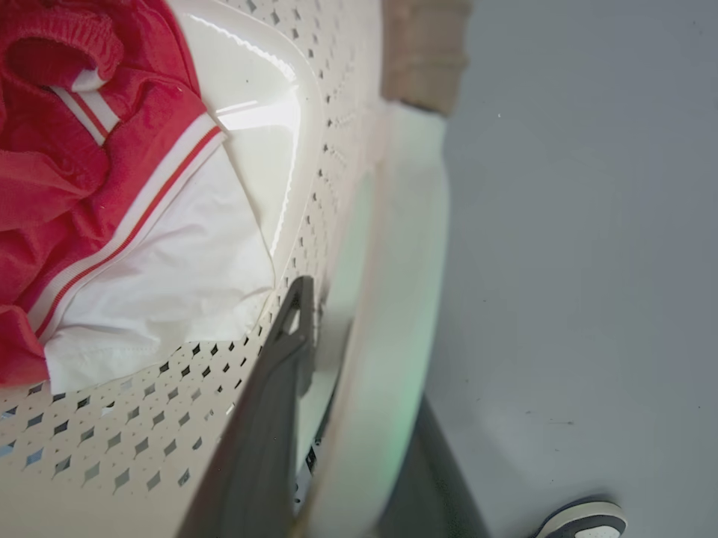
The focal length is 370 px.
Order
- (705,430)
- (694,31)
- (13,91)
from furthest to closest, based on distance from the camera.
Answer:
(705,430) → (694,31) → (13,91)

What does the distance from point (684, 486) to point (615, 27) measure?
62.9 centimetres

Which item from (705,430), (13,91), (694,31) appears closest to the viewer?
(13,91)

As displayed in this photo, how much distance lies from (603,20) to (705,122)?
17.0 cm

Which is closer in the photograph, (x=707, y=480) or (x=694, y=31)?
(x=694, y=31)

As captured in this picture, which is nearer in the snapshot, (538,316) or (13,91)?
(13,91)

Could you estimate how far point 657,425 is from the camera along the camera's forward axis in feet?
1.717

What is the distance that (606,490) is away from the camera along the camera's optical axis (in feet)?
1.818

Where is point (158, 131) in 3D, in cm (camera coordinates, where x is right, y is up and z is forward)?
(-12.1, 8.3, 21.1)

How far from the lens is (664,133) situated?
435 mm

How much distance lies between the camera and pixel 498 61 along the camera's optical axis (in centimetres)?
40.4

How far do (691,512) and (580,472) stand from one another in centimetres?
21.2

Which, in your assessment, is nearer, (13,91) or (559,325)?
(13,91)

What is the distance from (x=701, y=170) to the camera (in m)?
0.447

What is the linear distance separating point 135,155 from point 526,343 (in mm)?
469

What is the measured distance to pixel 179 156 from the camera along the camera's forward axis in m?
0.217

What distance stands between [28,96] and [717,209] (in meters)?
0.670

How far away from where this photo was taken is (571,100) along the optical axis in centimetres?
42.1

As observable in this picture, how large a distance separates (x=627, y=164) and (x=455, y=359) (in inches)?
12.00

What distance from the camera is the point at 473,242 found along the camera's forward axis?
0.458 metres

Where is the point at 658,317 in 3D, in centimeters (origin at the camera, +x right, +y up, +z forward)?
(36.8, -5.9, 47.8)

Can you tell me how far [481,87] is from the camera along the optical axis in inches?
16.23

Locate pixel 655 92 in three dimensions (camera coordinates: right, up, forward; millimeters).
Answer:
(325, 195, 419)
